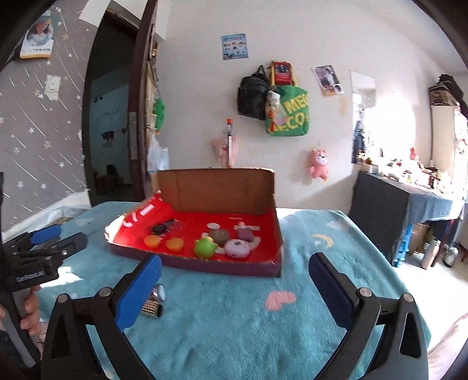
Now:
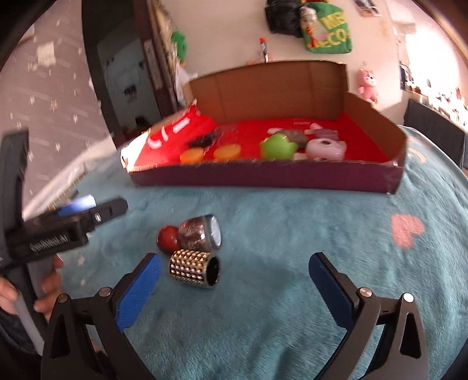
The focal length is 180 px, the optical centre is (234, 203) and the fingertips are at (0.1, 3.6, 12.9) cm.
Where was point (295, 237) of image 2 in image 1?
[204, 300]
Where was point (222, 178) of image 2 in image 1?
[168, 263]
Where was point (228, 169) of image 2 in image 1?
[172, 259]
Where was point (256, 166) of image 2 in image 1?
[187, 261]
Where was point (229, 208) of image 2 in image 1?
[171, 281]
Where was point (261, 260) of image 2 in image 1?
[184, 310]
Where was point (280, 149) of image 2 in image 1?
[204, 249]
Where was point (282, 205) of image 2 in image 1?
[201, 282]
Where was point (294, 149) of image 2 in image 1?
[214, 248]
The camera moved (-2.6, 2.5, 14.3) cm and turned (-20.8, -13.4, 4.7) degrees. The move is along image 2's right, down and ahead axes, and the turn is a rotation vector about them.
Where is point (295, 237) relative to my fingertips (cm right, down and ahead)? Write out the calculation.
Same point in image 1: (204, 300)
Lens distortion: too large to triangulate
Depth ~ 13.7 cm
Right of the camera ~ 4.9 cm
Down from the camera ~ 2.8 cm
From the fingertips = (right, down, depth) - fingertips = (4.9, 2.8, 13.7) - (0.1, 3.6, 12.9) = (4.8, -0.8, 0.8) cm
Would closing now pinch that exact spot? maybe
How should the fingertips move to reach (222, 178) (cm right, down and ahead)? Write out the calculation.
Same point in image 1: (168, 263)
Lens distortion: too large to triangulate
Depth ~ 19.5 cm
Right of the camera = (x - centre x) * depth / focal length = (222 - 234) * 19.5 / 180 = -1.3 cm
Down from the camera = (y - centre y) * depth / focal length = (178 - 203) * 19.5 / 180 = -2.7 cm
From the fingertips = (right, down, depth) - fingertips = (-1.3, -2.7, 19.5) - (0.1, 3.6, 12.9) = (-1.4, -6.3, 6.6) cm
Would closing now pinch that exact spot? no
